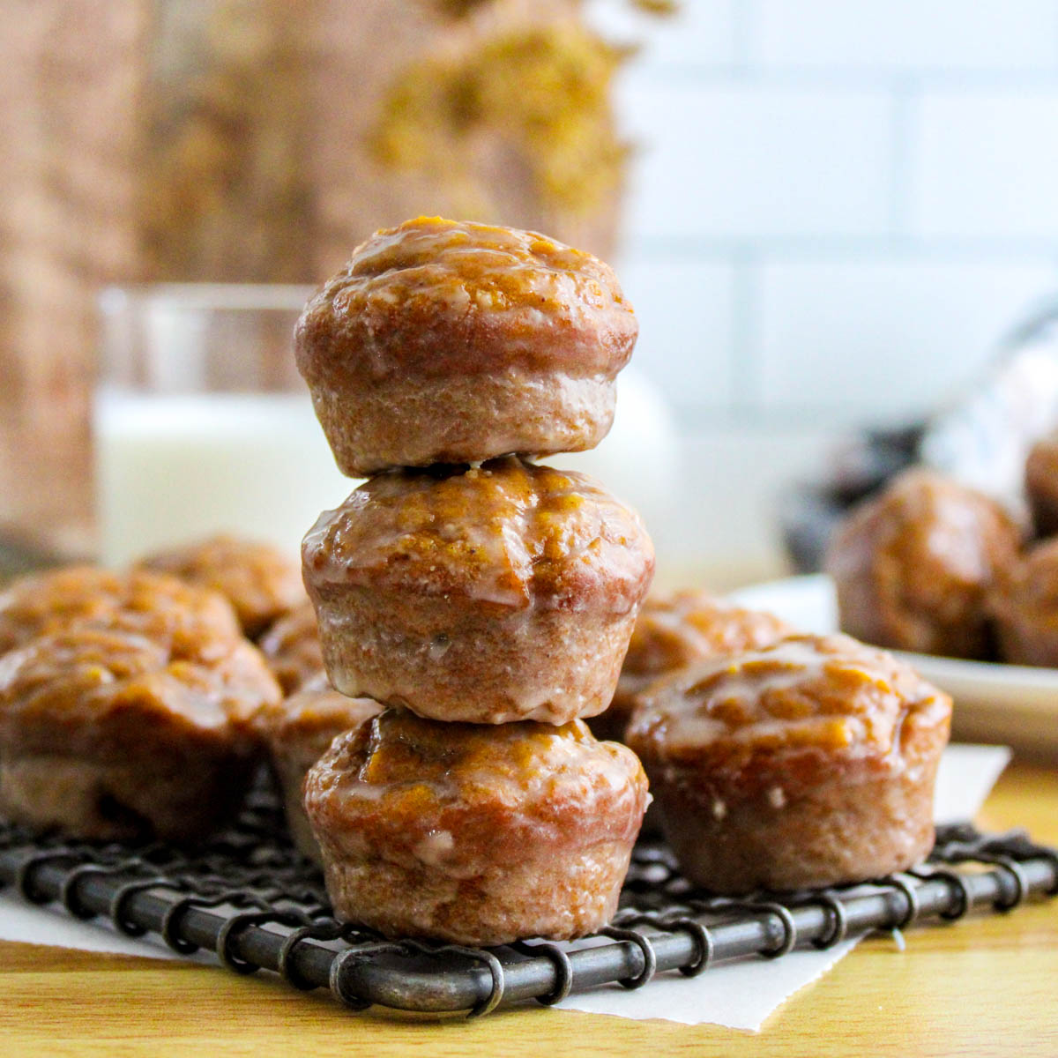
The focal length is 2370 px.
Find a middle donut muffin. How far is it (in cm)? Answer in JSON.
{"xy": [480, 591], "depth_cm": 33.4}
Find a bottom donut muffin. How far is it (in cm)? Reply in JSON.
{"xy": [476, 826], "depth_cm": 33.9}
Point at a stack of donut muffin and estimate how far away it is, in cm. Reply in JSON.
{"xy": [471, 583], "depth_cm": 33.4}
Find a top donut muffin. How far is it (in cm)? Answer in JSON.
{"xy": [464, 347], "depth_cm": 33.4}
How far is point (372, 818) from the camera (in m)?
0.342
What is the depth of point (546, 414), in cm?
34.0
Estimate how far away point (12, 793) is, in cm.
40.5
